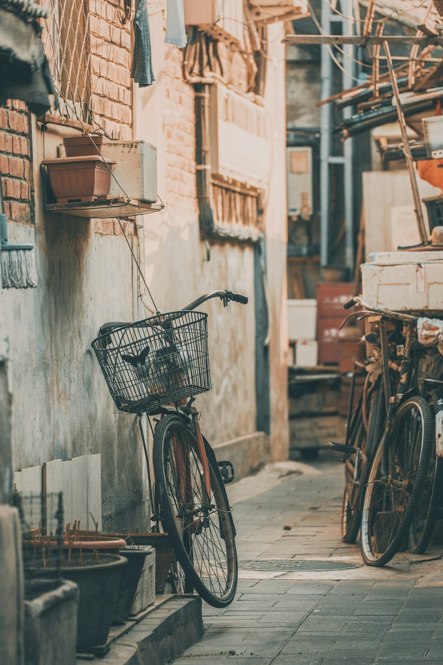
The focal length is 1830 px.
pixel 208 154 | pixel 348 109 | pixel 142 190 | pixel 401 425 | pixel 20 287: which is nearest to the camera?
pixel 20 287

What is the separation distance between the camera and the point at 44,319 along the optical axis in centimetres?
995

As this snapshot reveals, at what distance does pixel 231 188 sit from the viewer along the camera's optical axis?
2054 centimetres

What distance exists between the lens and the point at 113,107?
1255 centimetres

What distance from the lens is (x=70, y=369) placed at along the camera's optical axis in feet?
34.9

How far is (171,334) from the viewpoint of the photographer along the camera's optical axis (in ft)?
32.9

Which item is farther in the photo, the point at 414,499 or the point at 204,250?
the point at 204,250

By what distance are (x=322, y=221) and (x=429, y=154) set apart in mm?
15883

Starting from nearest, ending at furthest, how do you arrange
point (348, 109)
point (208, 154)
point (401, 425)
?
1. point (401, 425)
2. point (208, 154)
3. point (348, 109)

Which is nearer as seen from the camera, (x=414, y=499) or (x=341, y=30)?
(x=414, y=499)

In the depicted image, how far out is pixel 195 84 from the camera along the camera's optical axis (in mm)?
18993

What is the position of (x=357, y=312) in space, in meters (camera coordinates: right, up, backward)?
(1.09, 0.16, -14.67)

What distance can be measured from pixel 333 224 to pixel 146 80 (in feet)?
66.8

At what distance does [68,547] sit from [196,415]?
2.61 m

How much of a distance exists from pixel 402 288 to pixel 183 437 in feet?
11.2

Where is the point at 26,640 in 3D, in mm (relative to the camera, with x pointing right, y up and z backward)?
(-691, -1090, -6485)

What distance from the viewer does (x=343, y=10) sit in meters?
26.0

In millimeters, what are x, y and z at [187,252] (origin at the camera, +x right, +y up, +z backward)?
(-343, 799, -18290)

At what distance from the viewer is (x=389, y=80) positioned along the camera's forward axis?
18.8 m

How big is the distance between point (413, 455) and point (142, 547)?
12.6ft

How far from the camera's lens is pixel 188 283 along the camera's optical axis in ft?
60.2

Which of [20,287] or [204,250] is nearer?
[20,287]

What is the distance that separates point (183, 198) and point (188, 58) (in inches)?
57.8
